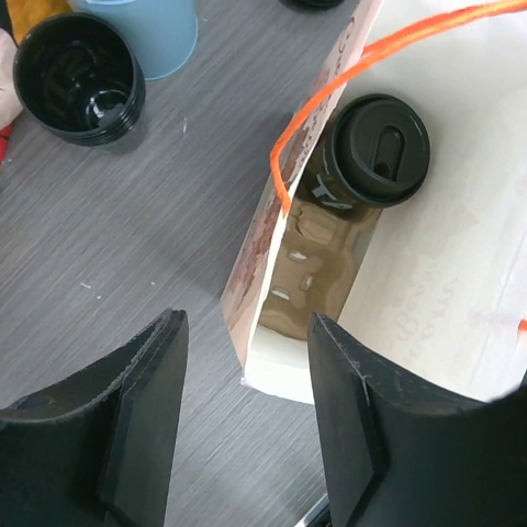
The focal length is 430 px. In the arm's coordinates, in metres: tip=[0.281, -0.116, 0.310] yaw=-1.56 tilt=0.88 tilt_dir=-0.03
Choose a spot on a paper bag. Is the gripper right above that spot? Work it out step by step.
Paper bag: at (460, 260)
Spot straight below the gripper: (235, 284)
Offset right in the image ~ 0.135 m
Offset up in the image ~ 0.022 m
Image right, in the arm's axes = (cos(yaw), sin(yaw)) = (cos(-1.56), sin(-1.56)) = (0.011, -1.000)
Image up, in the arm's axes = (-sin(yaw), cos(yaw)) = (1.000, 0.011)
Move = offset right * image right + offset up * image up = 0.135 * (0.011, -1.000) + 0.022 * (1.000, 0.011) = (0.023, -0.135) m
New position = tip + move = (0.281, -0.116) + (0.023, -0.135) = (0.304, -0.251) m
Length of the move = sqrt(0.023**2 + (-0.135)**2) = 0.137 m
Lined up (within 0.02 m)? 0.137 >= 0.02, so no
